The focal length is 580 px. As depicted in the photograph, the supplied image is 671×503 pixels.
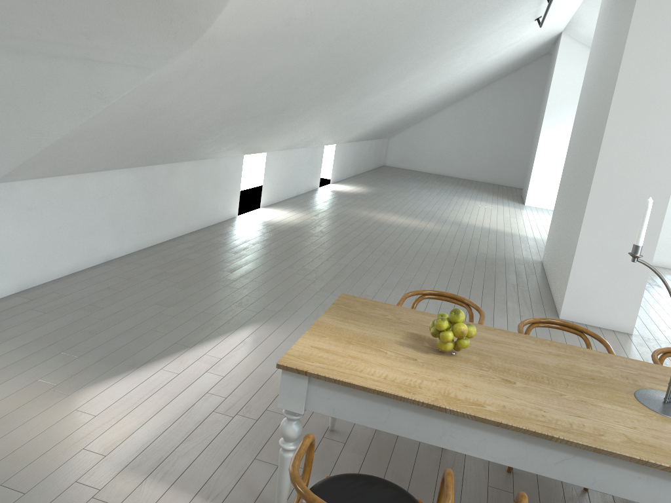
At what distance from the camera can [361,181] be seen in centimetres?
1450

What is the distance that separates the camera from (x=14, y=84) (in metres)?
4.01

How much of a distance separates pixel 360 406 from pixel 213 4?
233 centimetres

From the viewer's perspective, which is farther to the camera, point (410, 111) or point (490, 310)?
point (410, 111)

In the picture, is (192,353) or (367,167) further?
(367,167)

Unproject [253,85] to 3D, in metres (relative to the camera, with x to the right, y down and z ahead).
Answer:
(-0.72, -1.30, 5.09)

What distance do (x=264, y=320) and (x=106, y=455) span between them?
2061 mm

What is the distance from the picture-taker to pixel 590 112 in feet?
22.1

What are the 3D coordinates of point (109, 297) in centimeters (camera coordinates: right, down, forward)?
(-187, 53, 482)

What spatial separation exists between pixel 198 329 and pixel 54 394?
1.29m

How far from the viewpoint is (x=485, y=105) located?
59.5 feet

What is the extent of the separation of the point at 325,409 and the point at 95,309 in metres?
2.88

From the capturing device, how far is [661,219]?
18.2 ft

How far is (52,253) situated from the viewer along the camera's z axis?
4961 mm

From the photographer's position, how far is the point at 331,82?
6.57 m

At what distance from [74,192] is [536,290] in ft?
16.8

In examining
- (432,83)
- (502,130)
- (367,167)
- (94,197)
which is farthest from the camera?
(502,130)

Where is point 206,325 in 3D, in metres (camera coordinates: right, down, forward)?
(-1.01, 0.72, 4.54)

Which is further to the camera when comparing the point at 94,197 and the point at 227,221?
the point at 227,221

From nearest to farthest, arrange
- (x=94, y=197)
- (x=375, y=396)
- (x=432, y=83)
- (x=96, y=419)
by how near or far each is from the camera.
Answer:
(x=375, y=396) < (x=96, y=419) < (x=94, y=197) < (x=432, y=83)

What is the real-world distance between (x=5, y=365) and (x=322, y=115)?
5.78 metres

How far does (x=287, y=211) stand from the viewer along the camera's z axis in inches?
370

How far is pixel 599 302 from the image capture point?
585 centimetres
